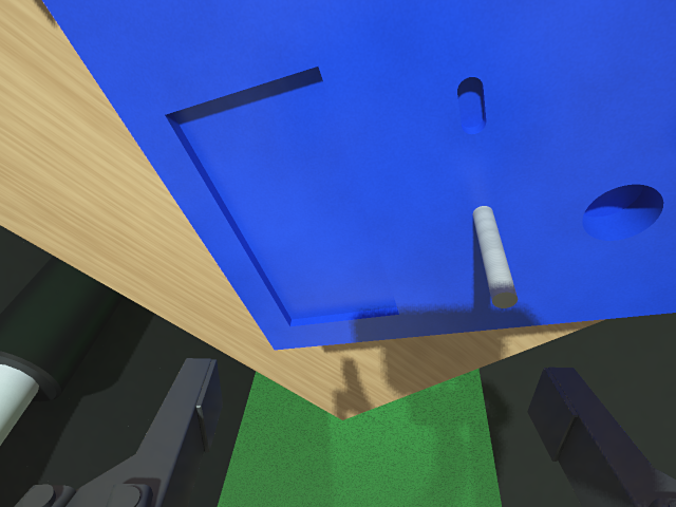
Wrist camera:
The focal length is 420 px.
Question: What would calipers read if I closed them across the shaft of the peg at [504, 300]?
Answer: 0.6 centimeters.

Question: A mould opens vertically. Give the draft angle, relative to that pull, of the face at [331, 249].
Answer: 90°.

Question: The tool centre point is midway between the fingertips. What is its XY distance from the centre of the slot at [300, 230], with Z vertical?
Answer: 3.1 centimeters.

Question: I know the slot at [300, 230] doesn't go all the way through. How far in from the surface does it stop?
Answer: 0.4 centimeters.

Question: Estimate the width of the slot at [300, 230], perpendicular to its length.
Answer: 5.1 centimeters.

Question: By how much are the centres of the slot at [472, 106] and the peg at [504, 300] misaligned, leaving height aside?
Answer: 3.8 centimeters.

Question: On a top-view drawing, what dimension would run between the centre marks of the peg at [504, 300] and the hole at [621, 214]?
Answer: 4.2 centimeters.

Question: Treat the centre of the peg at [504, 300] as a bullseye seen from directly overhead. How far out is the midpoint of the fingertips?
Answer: 3.6 centimeters.

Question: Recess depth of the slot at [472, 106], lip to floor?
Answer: 0.4 centimeters.

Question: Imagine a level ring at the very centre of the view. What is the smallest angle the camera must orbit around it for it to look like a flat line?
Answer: 48°.

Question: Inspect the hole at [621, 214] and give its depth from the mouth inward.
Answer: 1.3 centimeters.

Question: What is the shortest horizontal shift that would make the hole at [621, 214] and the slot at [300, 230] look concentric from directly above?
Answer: 10.6 centimeters.

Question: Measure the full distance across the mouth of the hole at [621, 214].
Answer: 2.2 centimeters.

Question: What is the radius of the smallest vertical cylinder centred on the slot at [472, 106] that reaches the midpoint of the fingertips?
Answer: 5.6 centimeters.

